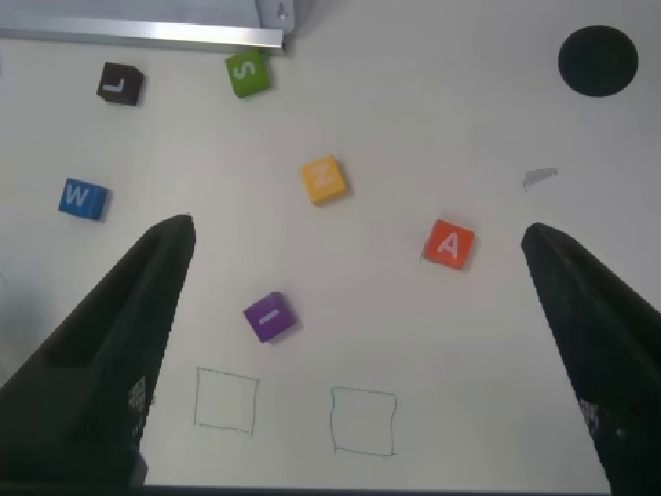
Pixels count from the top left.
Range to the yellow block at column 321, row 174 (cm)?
35.1 cm

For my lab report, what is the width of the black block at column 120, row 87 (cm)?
3.3 cm

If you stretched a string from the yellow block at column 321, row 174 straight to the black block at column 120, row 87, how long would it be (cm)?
19.0 cm

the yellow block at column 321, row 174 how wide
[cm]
2.9 cm

